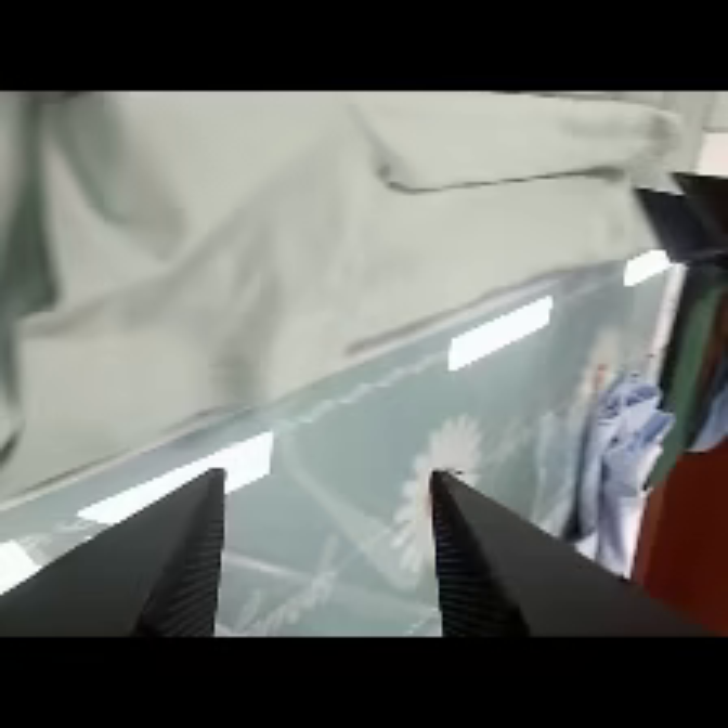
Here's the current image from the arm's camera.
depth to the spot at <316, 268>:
39.1 centimetres
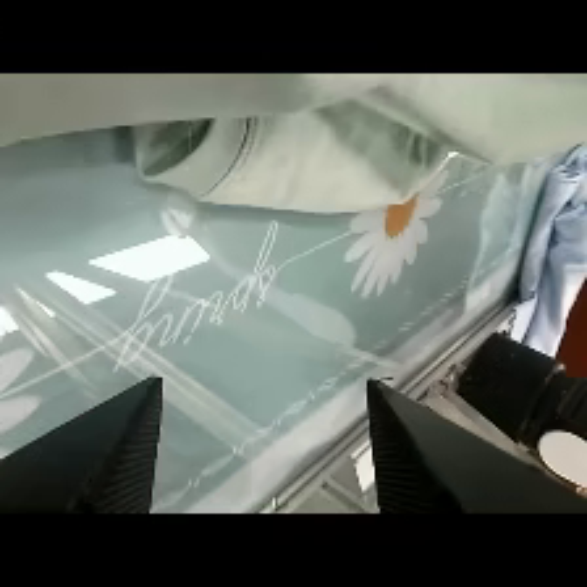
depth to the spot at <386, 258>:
42.5 centimetres
